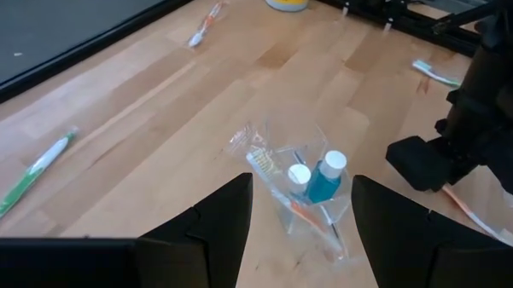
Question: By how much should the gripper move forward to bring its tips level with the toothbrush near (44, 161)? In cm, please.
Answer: About 22.1 cm, forward only.

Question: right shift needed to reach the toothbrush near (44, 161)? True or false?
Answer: false

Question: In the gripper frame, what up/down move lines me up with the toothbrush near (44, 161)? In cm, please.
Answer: It's 9.3 cm down.

